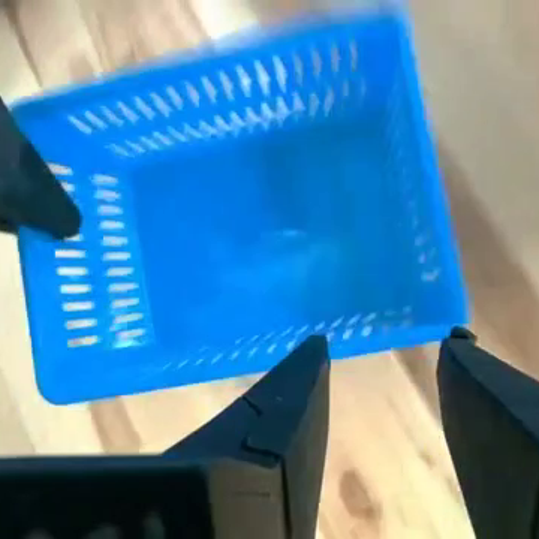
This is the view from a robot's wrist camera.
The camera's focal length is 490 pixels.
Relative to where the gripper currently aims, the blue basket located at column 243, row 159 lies 6.4 cm to the left and 2.0 cm up.
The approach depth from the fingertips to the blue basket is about 16.9 cm.
